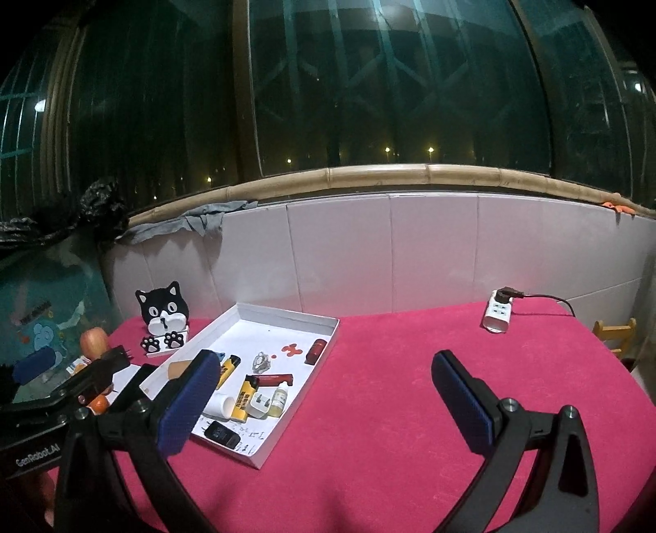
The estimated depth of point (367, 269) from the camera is 0.507 meters.
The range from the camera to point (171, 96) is 0.472 meters.
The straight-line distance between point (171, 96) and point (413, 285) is 0.810 meters.
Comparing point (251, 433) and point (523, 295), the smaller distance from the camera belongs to point (251, 433).
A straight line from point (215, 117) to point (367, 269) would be 0.533 meters long.
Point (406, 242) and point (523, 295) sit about 0.286 meters from each other.
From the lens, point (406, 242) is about 0.482 meters away.
